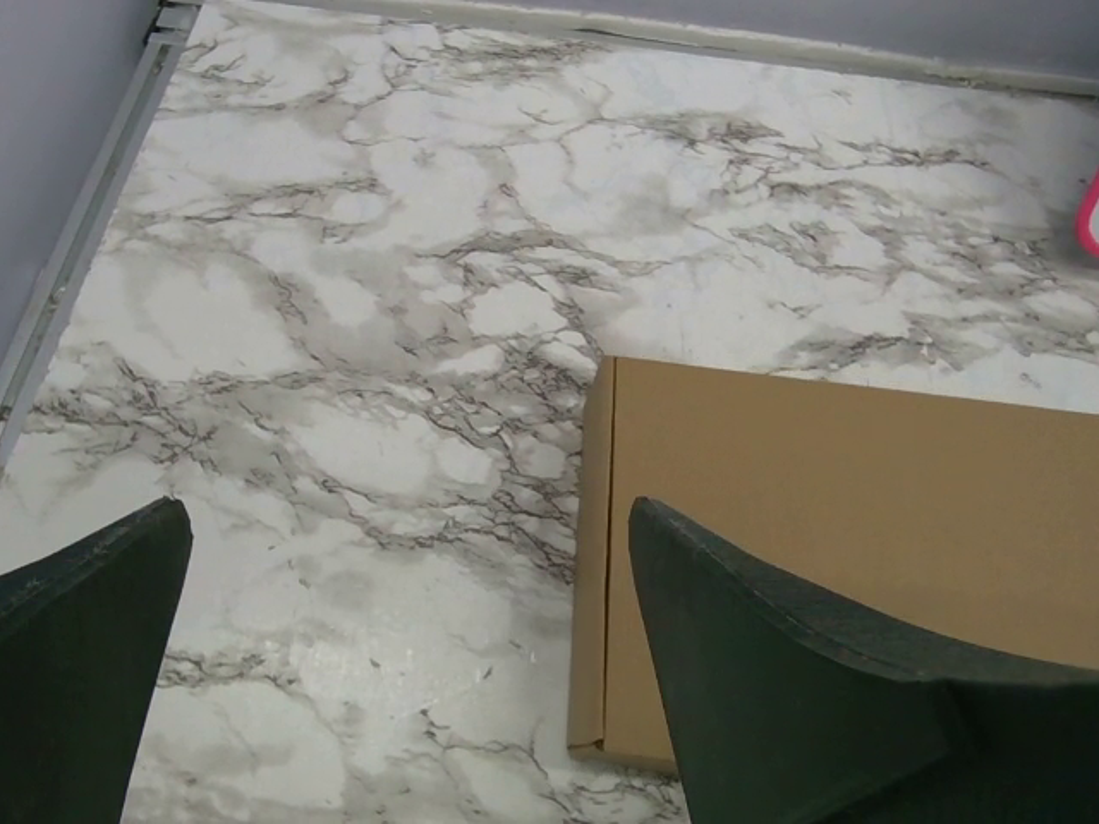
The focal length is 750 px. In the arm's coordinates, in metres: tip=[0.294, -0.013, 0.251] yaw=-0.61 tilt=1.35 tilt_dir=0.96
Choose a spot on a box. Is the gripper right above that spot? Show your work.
Box: pixel (964, 510)
Going straight down, the gripper lands at: (416, 684)
Gap right in the picture ~ 0.250 m
Gap up in the picture ~ 0.066 m
Picture right, in the arm's axes = (cos(yaw), sin(yaw)) = (cos(-0.61), sin(-0.61)) = (0.820, -0.573)
Picture up, in the arm's axes = (-sin(yaw), cos(yaw)) = (0.573, 0.820)
Move = gap right * picture right + gap up * picture up = 0.250 * (0.820, -0.573) + 0.066 * (0.573, 0.820) = (0.243, -0.089) m
Target = tip + move = (0.294, -0.013) + (0.243, -0.089) = (0.537, -0.102) m
Distance to move = sqrt(0.243**2 + (-0.089)**2) = 0.259 m
Lined up (within 0.02 m)? 0.259 >= 0.02, so no
